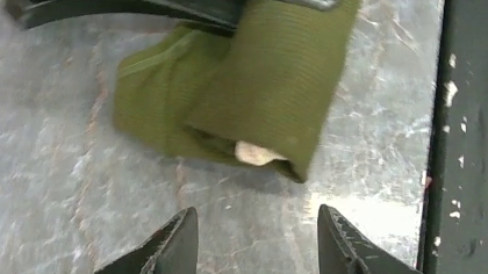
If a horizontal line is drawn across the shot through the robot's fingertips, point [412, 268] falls below it.
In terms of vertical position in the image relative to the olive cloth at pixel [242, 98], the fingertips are further down.
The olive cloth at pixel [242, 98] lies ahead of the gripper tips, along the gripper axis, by 2 inches.
